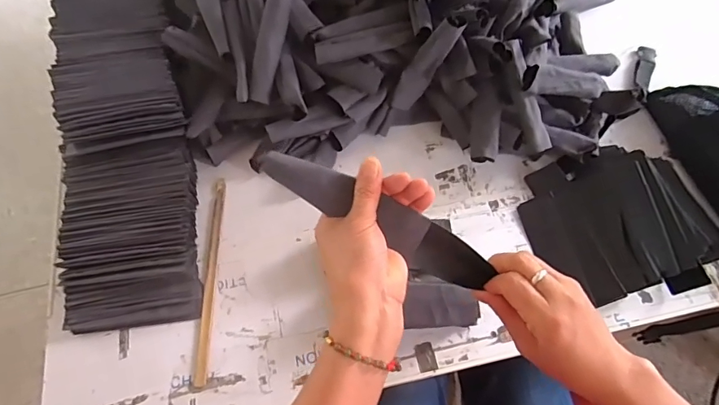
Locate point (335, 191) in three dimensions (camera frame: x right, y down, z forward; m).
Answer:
(-0.020, -0.009, 0.389)

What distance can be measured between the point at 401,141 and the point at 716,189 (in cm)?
44.9

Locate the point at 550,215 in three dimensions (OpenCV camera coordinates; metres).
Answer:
(0.257, 0.017, 0.614)

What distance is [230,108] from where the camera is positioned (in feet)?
2.111

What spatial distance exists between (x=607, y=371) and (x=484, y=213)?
0.310 metres

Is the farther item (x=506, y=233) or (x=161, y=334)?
(x=506, y=233)

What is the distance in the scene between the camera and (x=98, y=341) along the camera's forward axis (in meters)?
0.541

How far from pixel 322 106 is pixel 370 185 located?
29.2 centimetres

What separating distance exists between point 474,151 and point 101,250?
1.609 ft

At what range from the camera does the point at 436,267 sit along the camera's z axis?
397mm

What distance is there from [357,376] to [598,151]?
0.487 m

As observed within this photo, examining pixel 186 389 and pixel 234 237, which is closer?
pixel 186 389

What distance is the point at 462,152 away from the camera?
671mm

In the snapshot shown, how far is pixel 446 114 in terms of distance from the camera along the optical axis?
2.152 ft

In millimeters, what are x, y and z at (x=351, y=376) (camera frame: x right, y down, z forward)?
(-6, 129, 335)

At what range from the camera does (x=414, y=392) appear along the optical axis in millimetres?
585

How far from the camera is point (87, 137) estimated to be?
1.944 ft

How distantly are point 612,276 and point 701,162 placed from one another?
0.248 m

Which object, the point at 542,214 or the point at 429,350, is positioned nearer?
the point at 429,350

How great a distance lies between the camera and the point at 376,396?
355 millimetres

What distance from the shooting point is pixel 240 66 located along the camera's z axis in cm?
61.0
